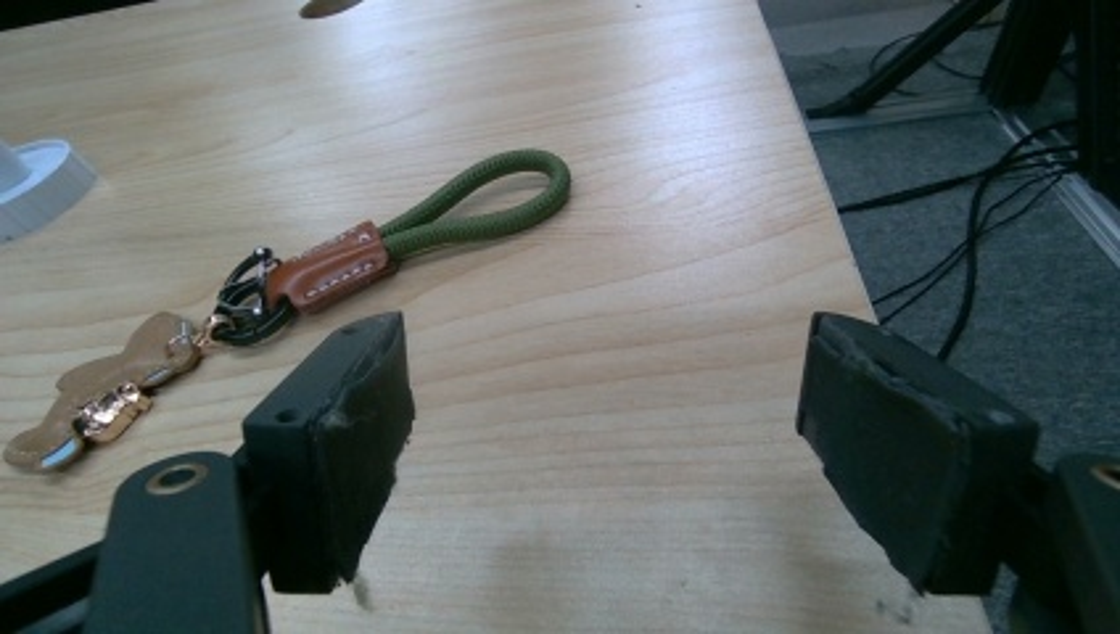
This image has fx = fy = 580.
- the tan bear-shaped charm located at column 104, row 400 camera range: 16.7 cm.
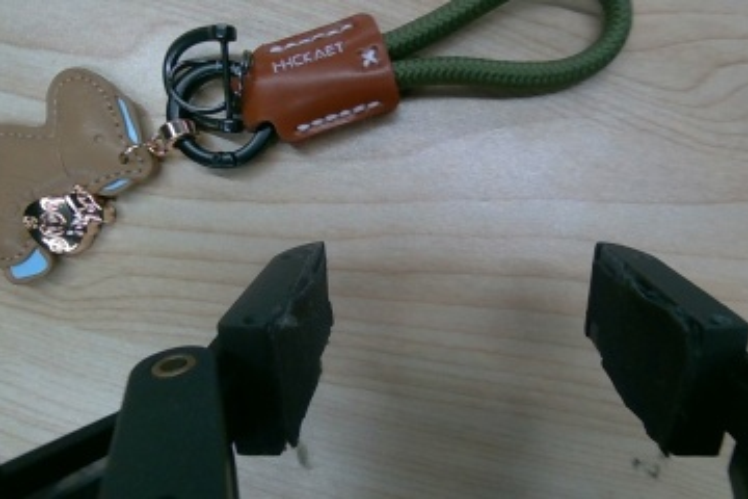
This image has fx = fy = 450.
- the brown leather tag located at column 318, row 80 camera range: 11.0 cm.
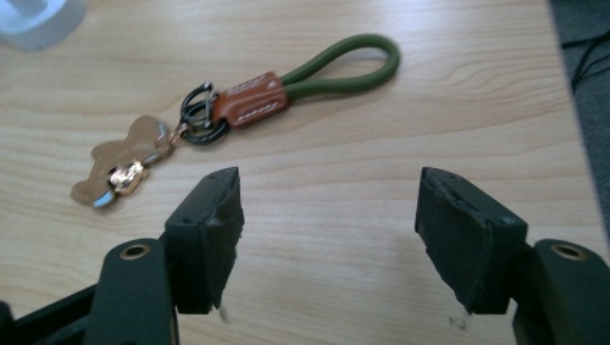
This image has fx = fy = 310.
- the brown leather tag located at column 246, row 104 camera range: 15.8 cm.
